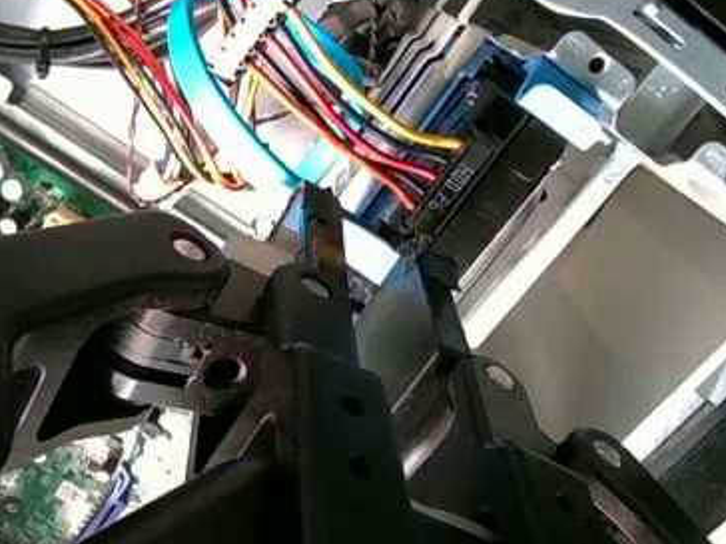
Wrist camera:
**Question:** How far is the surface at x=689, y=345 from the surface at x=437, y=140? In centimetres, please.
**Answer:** 7.8 centimetres

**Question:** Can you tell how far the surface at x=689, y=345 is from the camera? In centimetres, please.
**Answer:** 18.4 centimetres

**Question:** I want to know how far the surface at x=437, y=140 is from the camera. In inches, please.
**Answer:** 6.3 inches

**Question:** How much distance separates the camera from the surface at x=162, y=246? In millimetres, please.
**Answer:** 106 millimetres

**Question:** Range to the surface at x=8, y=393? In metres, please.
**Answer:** 0.071 metres

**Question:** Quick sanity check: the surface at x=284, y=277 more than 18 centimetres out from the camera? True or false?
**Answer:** false

